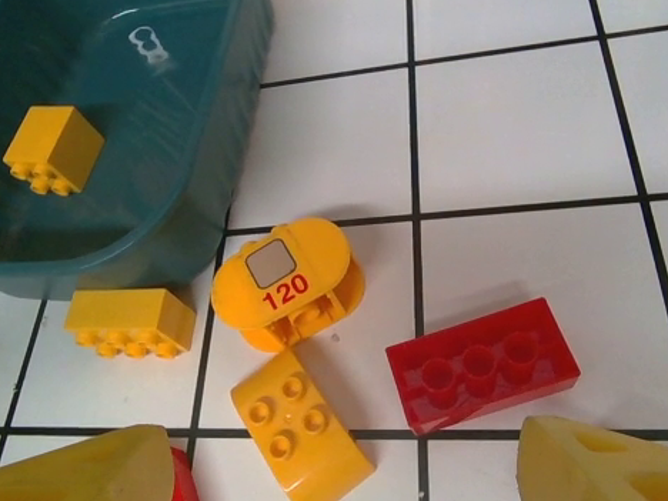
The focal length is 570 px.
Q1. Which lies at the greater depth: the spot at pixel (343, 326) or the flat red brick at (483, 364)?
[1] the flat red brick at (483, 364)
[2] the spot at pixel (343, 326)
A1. [2]

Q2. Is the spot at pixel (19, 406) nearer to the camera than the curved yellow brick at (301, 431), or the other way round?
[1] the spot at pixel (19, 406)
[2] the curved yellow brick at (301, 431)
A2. [2]

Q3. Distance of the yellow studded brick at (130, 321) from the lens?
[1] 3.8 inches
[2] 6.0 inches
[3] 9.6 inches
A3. [3]

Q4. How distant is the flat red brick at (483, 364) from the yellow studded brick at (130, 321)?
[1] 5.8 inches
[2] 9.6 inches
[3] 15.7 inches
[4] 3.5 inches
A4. [1]

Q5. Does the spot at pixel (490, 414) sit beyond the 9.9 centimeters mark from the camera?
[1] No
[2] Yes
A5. [2]

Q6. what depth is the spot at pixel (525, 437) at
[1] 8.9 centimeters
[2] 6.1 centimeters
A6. [1]

